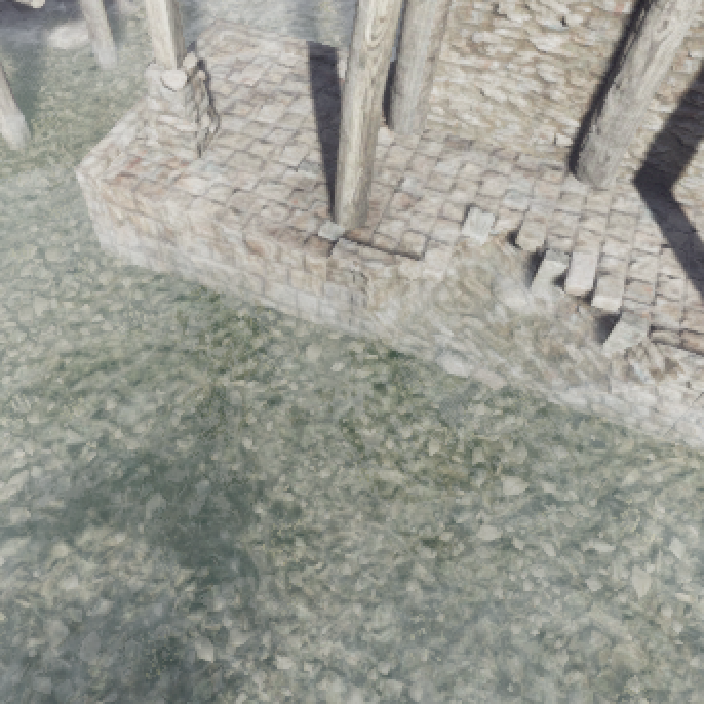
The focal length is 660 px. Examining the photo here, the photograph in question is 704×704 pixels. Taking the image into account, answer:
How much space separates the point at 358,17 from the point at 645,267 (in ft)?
15.1

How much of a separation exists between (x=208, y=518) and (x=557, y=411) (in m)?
4.39

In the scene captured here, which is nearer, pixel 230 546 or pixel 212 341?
pixel 230 546

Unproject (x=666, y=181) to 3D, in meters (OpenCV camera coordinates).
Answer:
(4.09, -2.27, 8.73)

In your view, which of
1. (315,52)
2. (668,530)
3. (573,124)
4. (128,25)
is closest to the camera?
(668,530)

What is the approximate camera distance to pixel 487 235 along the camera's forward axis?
8.20 metres

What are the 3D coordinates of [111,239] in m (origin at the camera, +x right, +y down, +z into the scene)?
(-3.55, -1.68, 9.35)

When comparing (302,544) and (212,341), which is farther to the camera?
(212,341)

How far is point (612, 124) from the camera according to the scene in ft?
26.0

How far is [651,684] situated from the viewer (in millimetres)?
6912

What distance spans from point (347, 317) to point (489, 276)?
6.57 ft

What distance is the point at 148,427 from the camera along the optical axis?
26.9ft

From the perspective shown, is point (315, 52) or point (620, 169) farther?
point (315, 52)

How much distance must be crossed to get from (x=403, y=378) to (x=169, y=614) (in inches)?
150

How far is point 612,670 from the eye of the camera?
6966 mm

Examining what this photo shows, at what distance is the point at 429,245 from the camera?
26.2ft

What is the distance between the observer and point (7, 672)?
6744 mm

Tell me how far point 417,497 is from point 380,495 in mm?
423

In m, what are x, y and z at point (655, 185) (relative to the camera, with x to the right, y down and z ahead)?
(4.01, -2.25, 8.84)

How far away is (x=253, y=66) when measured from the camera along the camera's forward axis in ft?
31.9

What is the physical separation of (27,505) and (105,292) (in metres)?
3.15

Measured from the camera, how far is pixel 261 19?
1225 cm

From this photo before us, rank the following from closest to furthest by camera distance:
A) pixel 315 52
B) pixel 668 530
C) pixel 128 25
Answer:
pixel 668 530, pixel 315 52, pixel 128 25
